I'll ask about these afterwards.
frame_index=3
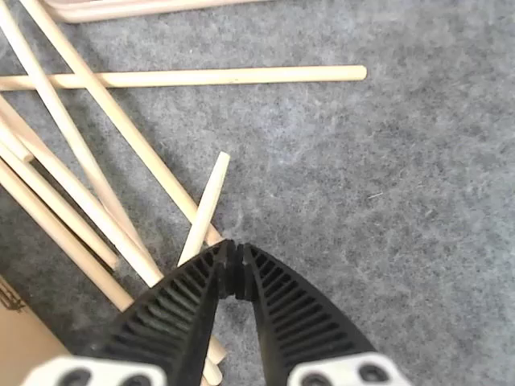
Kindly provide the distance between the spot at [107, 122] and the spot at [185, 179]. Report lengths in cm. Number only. 4.0
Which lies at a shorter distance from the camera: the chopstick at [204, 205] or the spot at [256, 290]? spot at [256, 290]
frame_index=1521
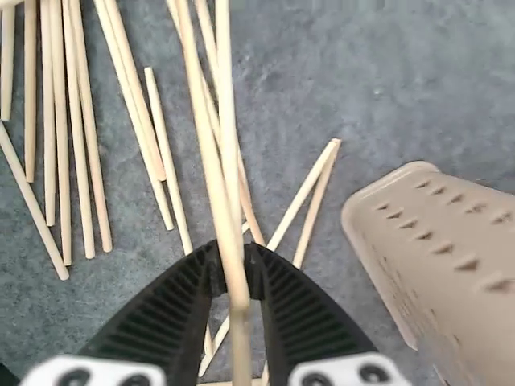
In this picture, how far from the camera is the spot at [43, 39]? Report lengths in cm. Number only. 19.9
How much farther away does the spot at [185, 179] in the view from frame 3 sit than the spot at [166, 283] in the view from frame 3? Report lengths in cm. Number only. 4.0
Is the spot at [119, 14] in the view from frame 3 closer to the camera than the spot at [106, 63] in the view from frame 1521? yes
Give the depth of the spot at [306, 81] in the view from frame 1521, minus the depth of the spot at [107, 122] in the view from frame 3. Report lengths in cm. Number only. 7.3
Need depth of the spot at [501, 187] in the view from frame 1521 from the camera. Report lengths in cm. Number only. 25.3
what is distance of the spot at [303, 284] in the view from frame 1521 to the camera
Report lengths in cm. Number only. 10.6
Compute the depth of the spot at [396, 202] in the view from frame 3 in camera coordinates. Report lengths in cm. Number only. 13.7
